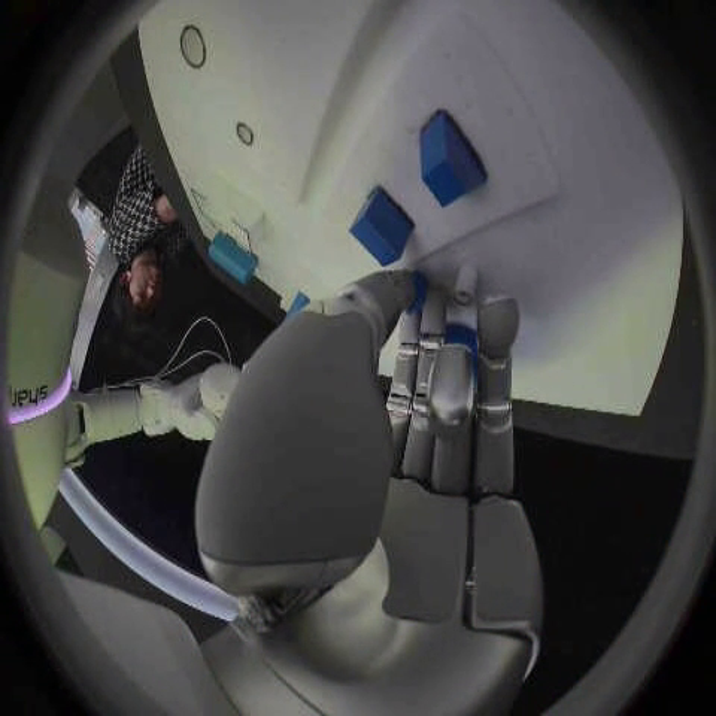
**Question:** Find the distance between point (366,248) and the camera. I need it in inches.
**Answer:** Maybe 3.3 in.

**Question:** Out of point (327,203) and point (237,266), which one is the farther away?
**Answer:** Farther: point (237,266)

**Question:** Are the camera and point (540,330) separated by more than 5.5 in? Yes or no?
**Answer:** no

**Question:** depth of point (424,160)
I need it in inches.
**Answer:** Somewhere near 1.8 in.

